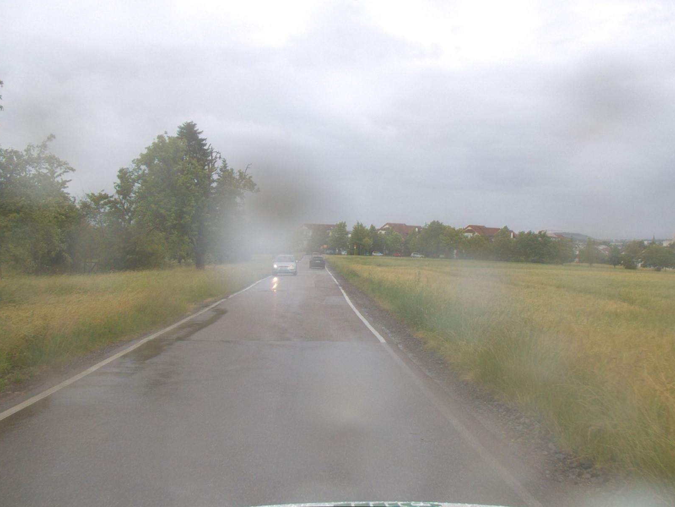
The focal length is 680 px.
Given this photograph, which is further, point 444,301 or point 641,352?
point 444,301

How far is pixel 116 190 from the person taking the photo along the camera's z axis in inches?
2134

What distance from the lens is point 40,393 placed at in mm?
7769

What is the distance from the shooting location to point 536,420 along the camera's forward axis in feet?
21.8

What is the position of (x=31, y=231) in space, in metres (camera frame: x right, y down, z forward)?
(-6.69, -0.46, 15.03)

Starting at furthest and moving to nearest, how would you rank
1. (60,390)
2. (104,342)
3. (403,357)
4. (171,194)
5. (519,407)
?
(171,194) → (104,342) → (403,357) → (60,390) → (519,407)

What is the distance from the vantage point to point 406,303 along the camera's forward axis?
16.6 m

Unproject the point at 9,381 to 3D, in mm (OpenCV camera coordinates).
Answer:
(-3935, 1459, 8275)

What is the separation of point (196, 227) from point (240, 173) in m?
4.70

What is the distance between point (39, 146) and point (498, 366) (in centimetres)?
1190

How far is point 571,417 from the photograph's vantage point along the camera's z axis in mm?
6165

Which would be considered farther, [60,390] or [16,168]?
[16,168]

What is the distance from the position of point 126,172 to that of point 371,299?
29.2 metres

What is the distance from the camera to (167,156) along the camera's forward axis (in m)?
45.0

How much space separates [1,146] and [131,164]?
31850 millimetres

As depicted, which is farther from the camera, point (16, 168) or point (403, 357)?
point (16, 168)

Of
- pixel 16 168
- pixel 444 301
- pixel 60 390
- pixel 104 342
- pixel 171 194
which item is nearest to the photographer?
pixel 60 390

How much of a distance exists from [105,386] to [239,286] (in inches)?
774

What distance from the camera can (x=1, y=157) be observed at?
52.8 ft

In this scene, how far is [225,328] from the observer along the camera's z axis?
14.6m

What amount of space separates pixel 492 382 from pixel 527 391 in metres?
0.99

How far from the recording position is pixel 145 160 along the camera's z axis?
46639mm

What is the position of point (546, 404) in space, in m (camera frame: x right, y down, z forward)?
(2.10, 1.44, 6.80)
